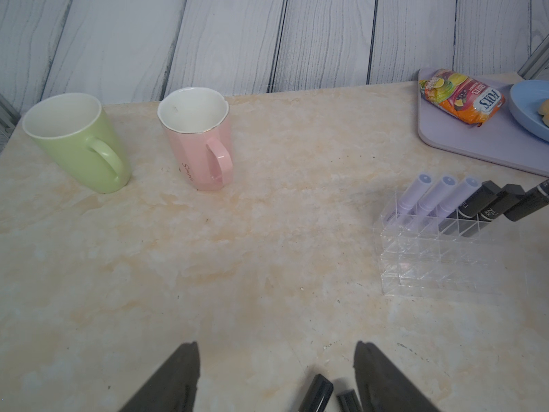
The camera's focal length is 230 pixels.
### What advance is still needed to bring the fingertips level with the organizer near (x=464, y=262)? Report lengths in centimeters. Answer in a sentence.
Along the gripper's pointing direction, the organizer near (x=464, y=262) lies ahead of the fingertips by 18.4cm.

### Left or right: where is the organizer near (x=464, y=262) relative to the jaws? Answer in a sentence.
The side of the gripper that the organizer near (x=464, y=262) is on is the right.

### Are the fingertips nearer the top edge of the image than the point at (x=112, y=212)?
No.

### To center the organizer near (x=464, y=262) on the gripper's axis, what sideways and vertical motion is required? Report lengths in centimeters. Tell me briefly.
Move 25.6cm to the right and 9.7cm down.

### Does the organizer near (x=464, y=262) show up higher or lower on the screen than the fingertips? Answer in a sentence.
The organizer near (x=464, y=262) is higher in the picture.

